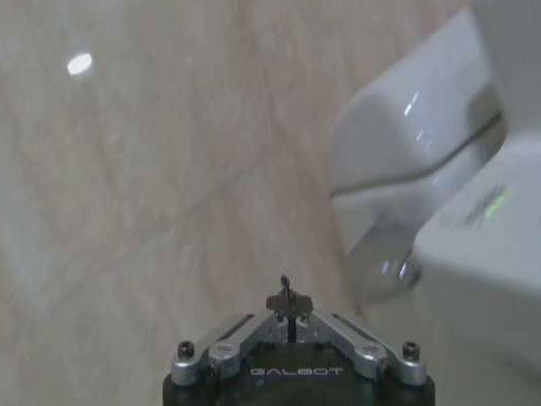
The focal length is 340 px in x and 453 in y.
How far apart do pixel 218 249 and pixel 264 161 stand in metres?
0.085

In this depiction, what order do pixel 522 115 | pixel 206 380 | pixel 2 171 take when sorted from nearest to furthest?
1. pixel 206 380
2. pixel 522 115
3. pixel 2 171

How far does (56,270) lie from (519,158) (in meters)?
0.360

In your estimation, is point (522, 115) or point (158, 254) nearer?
point (522, 115)

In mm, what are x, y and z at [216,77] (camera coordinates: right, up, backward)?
(-57, 100, -356)

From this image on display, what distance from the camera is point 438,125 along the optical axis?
255mm

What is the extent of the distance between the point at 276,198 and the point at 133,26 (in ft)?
0.643

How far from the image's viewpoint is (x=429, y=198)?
10.06 inches

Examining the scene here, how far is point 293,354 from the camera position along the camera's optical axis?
13.0cm

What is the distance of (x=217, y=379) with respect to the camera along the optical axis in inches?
4.54

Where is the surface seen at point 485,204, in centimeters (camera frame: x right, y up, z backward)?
(12.2, -0.1, -18.6)

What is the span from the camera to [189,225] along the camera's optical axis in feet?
1.084

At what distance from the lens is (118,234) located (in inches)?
12.28

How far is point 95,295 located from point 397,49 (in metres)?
0.405

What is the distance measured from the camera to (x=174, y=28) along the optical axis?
0.350 meters

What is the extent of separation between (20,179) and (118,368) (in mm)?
151

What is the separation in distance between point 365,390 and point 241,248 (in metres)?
0.236

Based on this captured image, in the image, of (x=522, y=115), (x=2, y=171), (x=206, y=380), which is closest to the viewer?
(x=206, y=380)

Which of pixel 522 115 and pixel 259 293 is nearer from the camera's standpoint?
pixel 522 115

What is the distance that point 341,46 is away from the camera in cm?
40.5

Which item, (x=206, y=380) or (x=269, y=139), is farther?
(x=269, y=139)

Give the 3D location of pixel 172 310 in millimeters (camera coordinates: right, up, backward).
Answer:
(-92, -75, -316)

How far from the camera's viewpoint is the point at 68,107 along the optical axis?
0.313 meters
